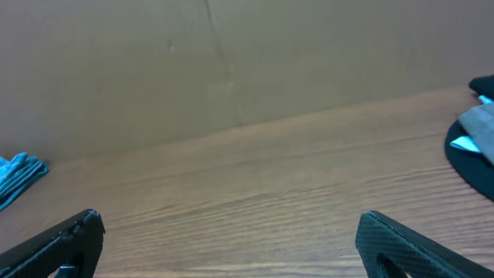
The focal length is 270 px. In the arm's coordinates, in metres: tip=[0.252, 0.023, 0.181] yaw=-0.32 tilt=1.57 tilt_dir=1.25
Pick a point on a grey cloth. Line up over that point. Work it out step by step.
Grey cloth: pixel (480, 121)
Spot straight below the gripper: below the image
Gap right in the image ≈ 0.301 m
Gap up in the image ≈ 0.261 m
Image right, in the arm's axes = (cos(yaw), sin(yaw)) = (cos(-0.32), sin(-0.32)) = (0.949, -0.315)
Image up, in the arm's axes = (-sin(yaw), cos(yaw)) = (0.315, 0.949)
Move = gap right · image right + gap up · image up = 0.301 · (0.949, -0.315) + 0.261 · (0.315, 0.949) = (0.368, 0.153) m
New position = tip + move = (0.252, 0.023) + (0.368, 0.153) = (0.620, 0.176) m
Length of the move = √(0.368² + 0.153²) = 0.399 m
Lined up to begin with (within 0.02 m)? 0.399 ≥ 0.02, so no
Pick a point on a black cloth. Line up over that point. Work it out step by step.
Black cloth: pixel (479, 172)
Spot straight below the gripper: below the image
Gap right in the image ≈ 0.252 m
Gap up in the image ≈ 0.198 m
Image right, in the arm's axes = (cos(yaw), sin(yaw)) = (cos(-0.32), sin(-0.32)) = (0.949, -0.315)
Image up, in the arm's axes = (-sin(yaw), cos(yaw)) = (0.315, 0.949)
Move = gap right · image right + gap up · image up = 0.252 · (0.949, -0.315) + 0.198 · (0.315, 0.949) = (0.302, 0.109) m
New position = tip + move = (0.252, 0.023) + (0.302, 0.109) = (0.554, 0.132) m
Length of the move = √(0.302² + 0.109²) = 0.321 m
Lined up to begin with (within 0.02 m)? 0.321 ≥ 0.02, so no
